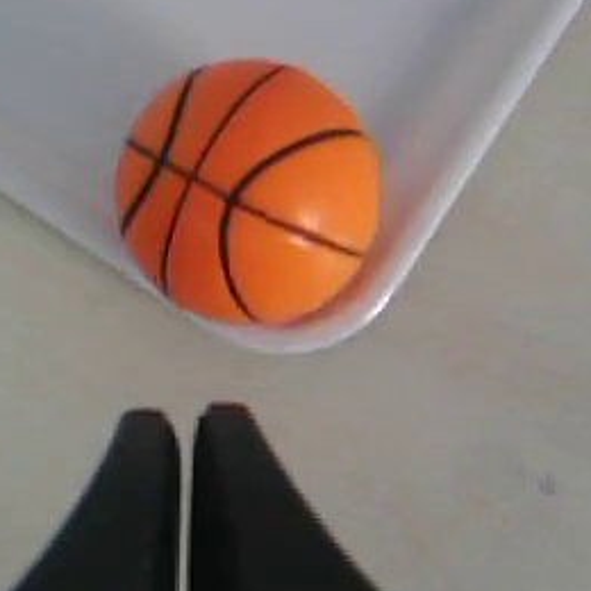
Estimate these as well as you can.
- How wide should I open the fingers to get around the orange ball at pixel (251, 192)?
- 56 mm
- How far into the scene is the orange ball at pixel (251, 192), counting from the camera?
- 221 mm
